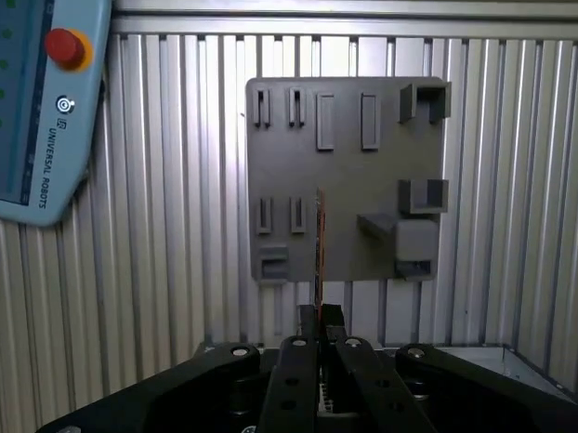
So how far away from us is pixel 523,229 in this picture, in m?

0.408 meters

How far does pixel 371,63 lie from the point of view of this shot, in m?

0.384 meters

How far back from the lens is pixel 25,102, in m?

0.347 meters

